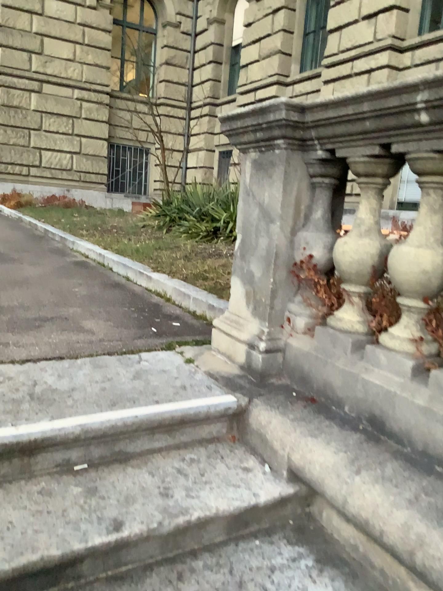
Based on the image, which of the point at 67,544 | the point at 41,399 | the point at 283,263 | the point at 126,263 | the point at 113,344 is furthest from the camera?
the point at 126,263

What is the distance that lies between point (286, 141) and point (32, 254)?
3.57 m

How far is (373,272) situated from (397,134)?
46 cm

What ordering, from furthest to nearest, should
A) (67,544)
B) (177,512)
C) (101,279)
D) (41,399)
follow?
(101,279), (41,399), (177,512), (67,544)

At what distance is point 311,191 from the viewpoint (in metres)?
1.92

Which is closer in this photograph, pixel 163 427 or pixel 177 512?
pixel 177 512

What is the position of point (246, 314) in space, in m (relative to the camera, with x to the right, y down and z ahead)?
(0.11, 0.11, 2.07)

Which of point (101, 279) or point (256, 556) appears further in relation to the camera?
point (101, 279)

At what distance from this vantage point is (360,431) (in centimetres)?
156

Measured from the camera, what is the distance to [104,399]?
1.68 metres

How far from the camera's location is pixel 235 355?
6.91 ft

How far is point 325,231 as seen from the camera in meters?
1.94

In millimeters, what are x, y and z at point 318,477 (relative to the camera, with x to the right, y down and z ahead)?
(280, 541, 1400)

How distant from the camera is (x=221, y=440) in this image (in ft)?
5.80

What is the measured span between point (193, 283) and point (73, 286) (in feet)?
2.88

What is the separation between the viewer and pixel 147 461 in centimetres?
158

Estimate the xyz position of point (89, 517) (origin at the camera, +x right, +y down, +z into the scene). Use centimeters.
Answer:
(-35, 60, 129)

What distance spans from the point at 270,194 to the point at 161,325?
1.04m

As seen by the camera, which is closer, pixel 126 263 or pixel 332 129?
pixel 332 129

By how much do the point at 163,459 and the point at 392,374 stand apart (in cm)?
78

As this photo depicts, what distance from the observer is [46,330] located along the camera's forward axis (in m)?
2.42

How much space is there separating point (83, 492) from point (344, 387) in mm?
890

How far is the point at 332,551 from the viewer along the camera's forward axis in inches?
57.4
